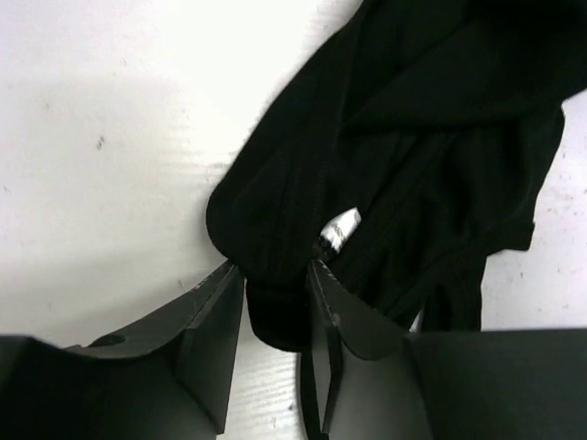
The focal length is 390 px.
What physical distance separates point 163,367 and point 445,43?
0.183 m

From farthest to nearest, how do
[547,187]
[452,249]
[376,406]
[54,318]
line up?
[547,187]
[452,249]
[54,318]
[376,406]

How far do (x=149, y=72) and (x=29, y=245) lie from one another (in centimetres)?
8.2

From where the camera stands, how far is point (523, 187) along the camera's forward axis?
0.180 m

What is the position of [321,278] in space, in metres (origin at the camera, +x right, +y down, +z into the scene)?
(0.008, 0.018, 0.119)

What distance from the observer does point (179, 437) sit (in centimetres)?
7.2

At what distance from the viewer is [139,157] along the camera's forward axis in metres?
0.157

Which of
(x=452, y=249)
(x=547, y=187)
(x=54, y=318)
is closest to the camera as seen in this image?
(x=54, y=318)

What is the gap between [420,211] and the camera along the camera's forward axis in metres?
0.181

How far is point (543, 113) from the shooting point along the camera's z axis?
0.609 ft

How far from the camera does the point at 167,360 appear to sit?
0.063 meters

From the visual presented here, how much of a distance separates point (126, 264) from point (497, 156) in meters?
0.171

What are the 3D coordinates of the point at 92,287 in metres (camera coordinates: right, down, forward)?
(-0.079, 0.027, 0.152)

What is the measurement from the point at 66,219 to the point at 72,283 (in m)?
0.025

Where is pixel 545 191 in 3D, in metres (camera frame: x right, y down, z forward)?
(0.136, -0.015, 0.213)

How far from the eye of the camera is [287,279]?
149 mm

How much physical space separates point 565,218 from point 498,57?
3.88 inches

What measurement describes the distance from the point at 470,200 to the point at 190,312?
13.8 cm

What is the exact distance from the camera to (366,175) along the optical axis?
0.174 m

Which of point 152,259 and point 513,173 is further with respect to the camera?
point 513,173

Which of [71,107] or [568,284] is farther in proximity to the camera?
[568,284]

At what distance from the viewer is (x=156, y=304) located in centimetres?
15.8
